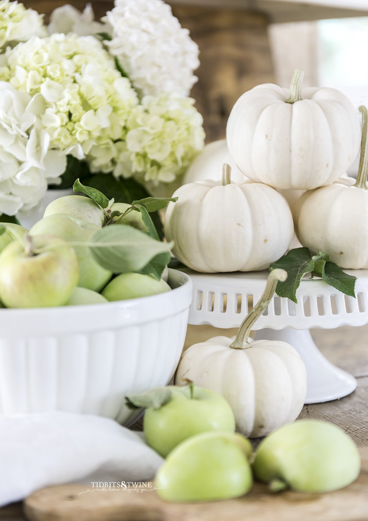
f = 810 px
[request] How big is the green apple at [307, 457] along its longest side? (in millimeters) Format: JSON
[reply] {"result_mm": 67}
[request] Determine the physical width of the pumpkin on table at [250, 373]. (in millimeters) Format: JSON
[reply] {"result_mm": 94}
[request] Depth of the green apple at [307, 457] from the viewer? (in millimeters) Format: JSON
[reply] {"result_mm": 514}
